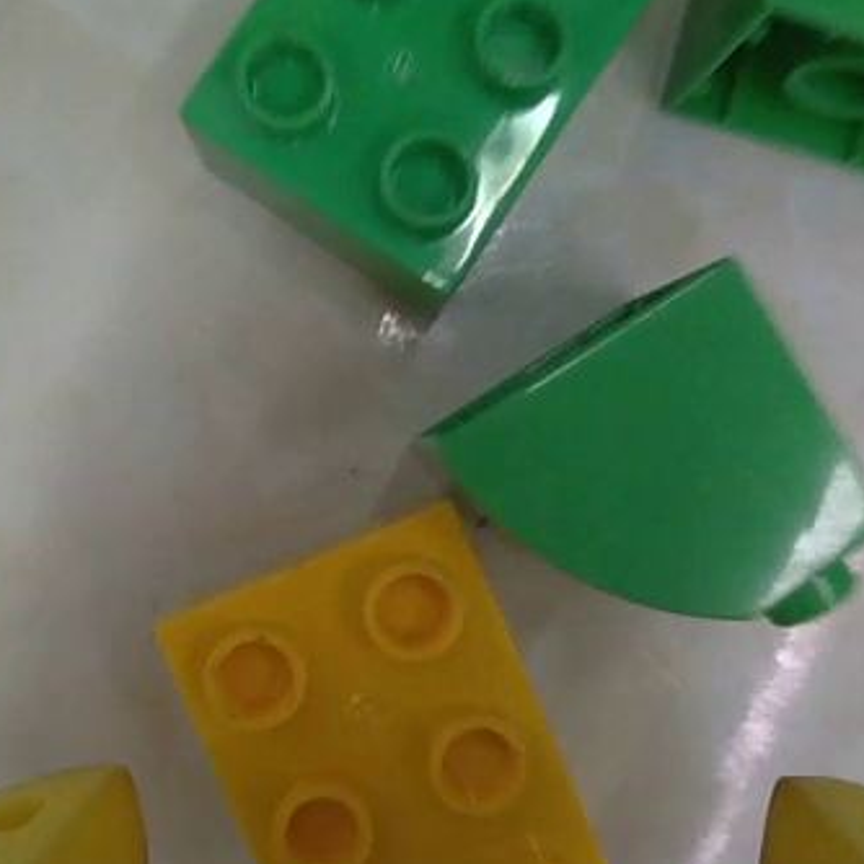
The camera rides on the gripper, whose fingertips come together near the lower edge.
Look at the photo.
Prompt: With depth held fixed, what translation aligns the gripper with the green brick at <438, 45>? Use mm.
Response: left 2 mm, up 64 mm

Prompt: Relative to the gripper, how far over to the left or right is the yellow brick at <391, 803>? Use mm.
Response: left 6 mm

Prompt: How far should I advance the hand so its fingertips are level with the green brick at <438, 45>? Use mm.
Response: 36 mm

